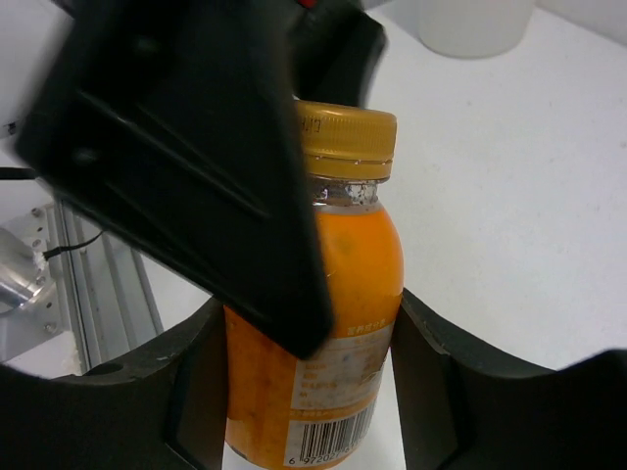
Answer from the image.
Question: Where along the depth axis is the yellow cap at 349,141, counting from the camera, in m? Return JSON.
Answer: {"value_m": 0.104}

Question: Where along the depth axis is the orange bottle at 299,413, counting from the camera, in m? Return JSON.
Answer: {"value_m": 0.116}

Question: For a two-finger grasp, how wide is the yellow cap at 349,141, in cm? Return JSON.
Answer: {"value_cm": 1.9}

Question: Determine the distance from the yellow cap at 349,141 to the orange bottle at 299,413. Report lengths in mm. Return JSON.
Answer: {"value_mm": 81}

